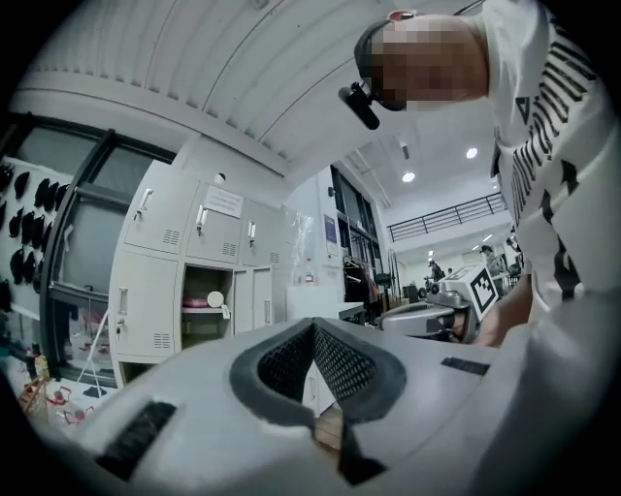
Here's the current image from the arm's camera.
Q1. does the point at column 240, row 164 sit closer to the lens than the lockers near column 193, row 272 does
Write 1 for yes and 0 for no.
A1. 0

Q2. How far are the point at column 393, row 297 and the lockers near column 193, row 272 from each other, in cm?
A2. 463.9 cm.

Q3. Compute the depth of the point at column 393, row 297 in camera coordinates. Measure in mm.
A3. 3866 mm.

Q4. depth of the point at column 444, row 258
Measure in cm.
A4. 457.4 cm.

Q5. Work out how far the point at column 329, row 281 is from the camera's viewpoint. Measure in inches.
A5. 78.9 in.

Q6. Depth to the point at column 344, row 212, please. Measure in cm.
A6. 350.2 cm.

